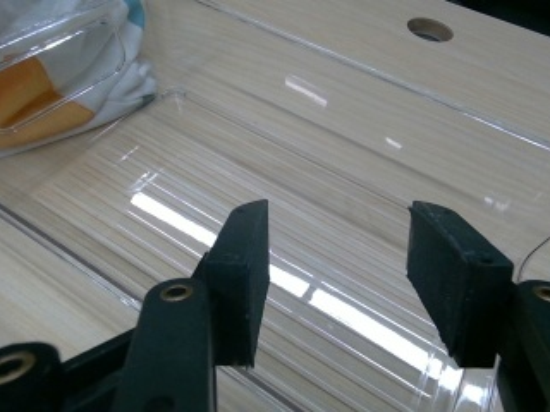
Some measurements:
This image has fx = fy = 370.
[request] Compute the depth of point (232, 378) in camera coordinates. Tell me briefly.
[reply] Maybe 17.0 cm.
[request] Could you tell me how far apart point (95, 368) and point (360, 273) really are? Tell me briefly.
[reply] Roughly 16.0 cm in a straight line.
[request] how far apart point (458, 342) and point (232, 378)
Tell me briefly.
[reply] Estimated: 12.2 cm.
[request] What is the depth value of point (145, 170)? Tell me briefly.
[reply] 24.2 cm.
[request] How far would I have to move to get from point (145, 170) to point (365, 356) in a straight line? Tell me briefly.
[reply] That's roughly 17.0 cm.
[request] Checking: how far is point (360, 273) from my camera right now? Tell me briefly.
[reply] It's about 20.5 cm away.
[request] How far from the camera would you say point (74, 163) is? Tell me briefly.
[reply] Point (74, 163) sits about 24.2 cm away.
